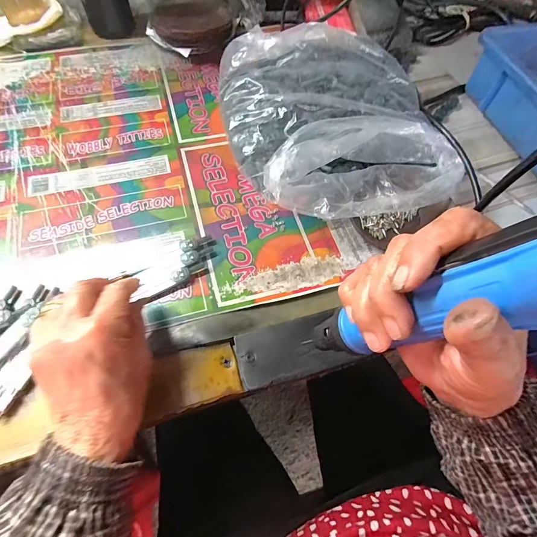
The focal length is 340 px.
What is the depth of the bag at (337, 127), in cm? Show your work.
Endpoints: (232, 153), (456, 153)
True span ~ 26.7 cm
Apparent span = 456 - 232 = 224 px
Depth = focal length * true span / apparent span = 340 * 26.7 / 224 = 40.5 cm
